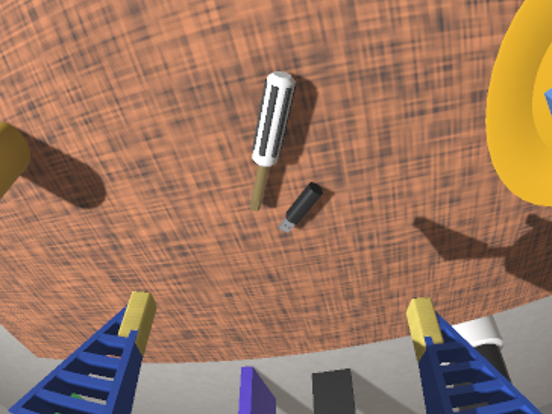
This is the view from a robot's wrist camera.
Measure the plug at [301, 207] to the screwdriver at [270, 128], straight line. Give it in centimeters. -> Roughly 7.1 cm
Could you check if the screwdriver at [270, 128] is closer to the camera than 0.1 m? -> No
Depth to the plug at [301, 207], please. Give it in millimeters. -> Roughly 276 mm
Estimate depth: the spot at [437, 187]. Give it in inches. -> Roughly 11.0 in
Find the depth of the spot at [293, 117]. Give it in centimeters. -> Roughly 24.3 cm
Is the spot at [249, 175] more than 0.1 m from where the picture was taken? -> Yes
